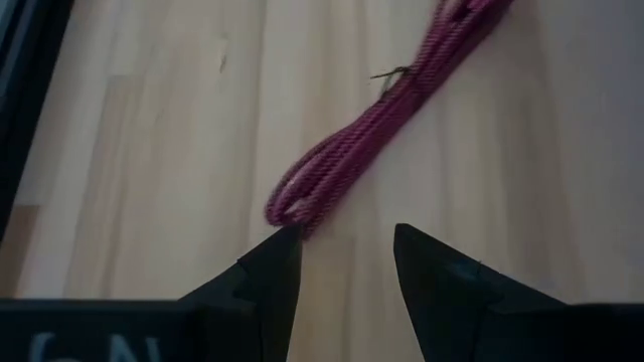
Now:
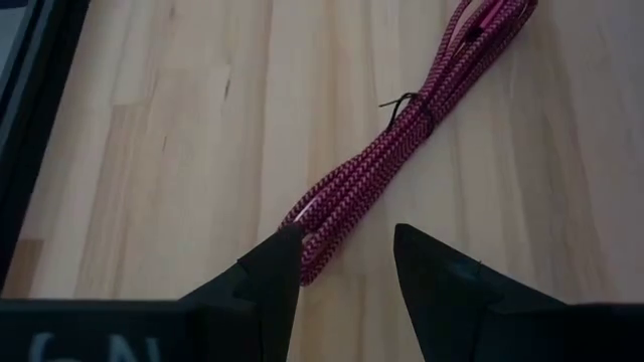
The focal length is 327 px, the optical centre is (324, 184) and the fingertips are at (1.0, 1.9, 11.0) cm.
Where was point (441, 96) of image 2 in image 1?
[431, 70]
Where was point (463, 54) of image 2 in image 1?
[451, 33]
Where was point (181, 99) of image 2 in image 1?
[177, 71]
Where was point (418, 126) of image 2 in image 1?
[407, 99]
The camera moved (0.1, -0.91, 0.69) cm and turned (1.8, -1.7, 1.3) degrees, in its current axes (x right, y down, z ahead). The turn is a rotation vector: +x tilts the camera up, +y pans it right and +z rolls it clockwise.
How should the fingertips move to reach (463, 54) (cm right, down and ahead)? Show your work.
In image 1: (451, 33)
Lens distortion: small, but the parallax is too slight for a reliable depth
Estimated depth ≈ 14.1 cm
Right of the camera = (x - centre x) × depth / focal length = (463 - 324) × 14.1 / 327 = 6.0 cm
Down from the camera = (y - centre y) × depth / focal length = (54 - 184) × 14.1 / 327 = -5.6 cm
Offset = (right, down, depth) - fingertips = (6.0, -5.6, 14.1) - (1.0, 1.9, 11.0) = (5.0, -7.5, 3.1) cm
Between the fingers? no
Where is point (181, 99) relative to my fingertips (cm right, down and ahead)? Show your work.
In image 1: (177, 71)
Lens distortion: small
Corrected for the turn = (177, 71) rotated by (-1.8, 1.7, -1.3) degrees = (188, 87)
Parallax in y = 87 - 99 = -12 px
Pixels from centre = 87 - 184 = -97 px
Depth = (focal length × move down - pixels from centre × move ahead) / parallax = (327 × (-0.91) - (-97) × 0.69) / (-12) = (-297.57 - (-66.93)) / (-12) = -230.64 / (-12) = 19.2 cm
Right of the camera ≈ -8.5 cm
Down from the camera ≈ -5.1 cm
Offset = (right, down, depth) - fingertips = (-8.5, -5.1, 19.2) - (1.0, 1.9, 11.0) = (-9.5, -7.0, 8.2) cm
Between the fingers? no
